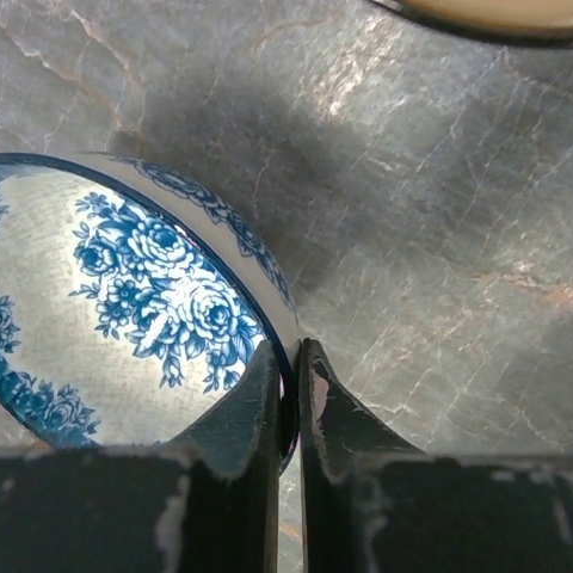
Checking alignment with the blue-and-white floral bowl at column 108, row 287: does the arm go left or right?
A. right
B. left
B.
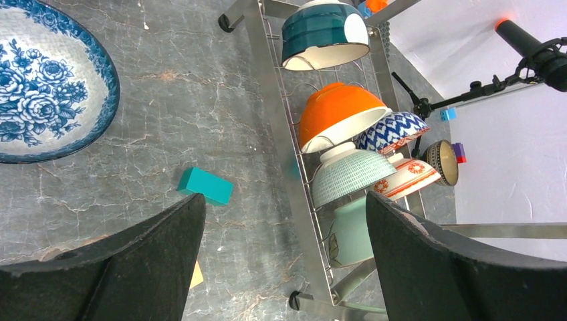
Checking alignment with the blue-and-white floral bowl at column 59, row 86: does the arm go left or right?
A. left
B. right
A.
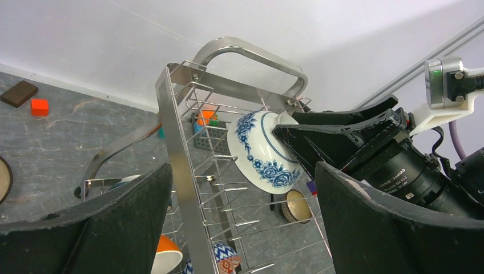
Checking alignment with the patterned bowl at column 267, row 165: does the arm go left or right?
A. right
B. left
A.
